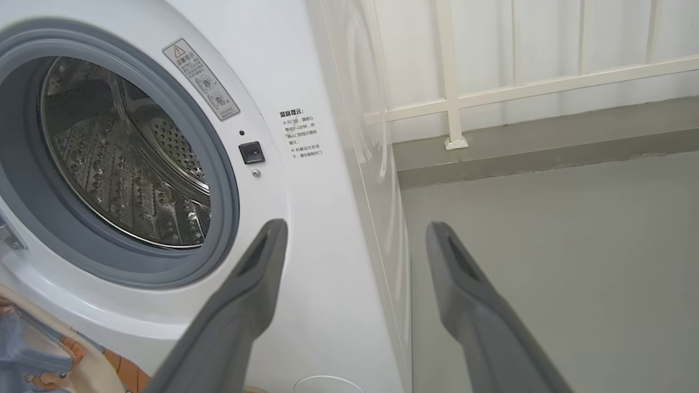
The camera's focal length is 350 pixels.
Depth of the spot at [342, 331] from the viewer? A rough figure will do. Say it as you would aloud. forty-three centimetres
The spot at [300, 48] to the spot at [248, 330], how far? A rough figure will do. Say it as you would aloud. twenty-four centimetres
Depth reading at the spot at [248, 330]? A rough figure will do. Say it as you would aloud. eight centimetres
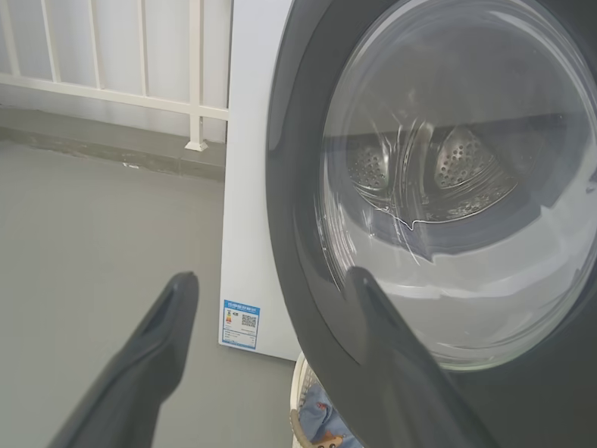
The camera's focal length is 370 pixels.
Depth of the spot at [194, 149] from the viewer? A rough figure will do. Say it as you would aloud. one hundred forty-one centimetres
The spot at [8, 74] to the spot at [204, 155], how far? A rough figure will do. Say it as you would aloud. eighty-three centimetres
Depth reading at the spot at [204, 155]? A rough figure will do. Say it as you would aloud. one hundred thirty-eight centimetres
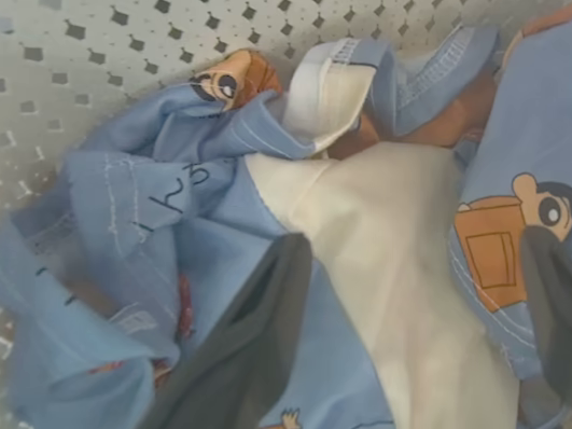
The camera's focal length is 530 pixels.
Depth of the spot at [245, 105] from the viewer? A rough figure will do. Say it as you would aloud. nineteen centimetres
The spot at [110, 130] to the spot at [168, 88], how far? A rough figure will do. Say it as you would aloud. two centimetres
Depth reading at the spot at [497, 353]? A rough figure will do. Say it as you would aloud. nineteen centimetres
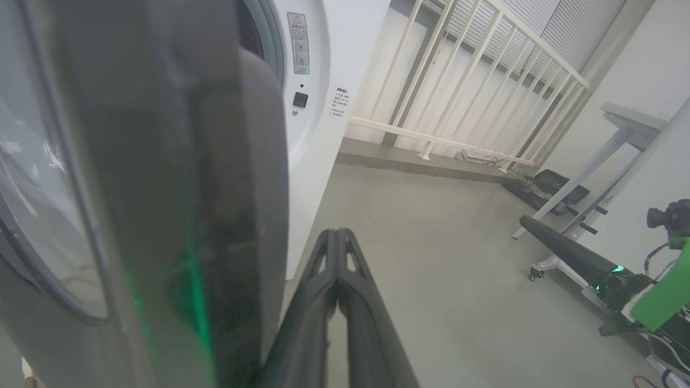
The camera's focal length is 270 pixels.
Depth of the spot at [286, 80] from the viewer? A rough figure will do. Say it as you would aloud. forty-one centimetres
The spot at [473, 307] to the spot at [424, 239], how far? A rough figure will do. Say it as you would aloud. thirty centimetres
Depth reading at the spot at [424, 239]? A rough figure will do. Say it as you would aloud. one hundred nine centimetres
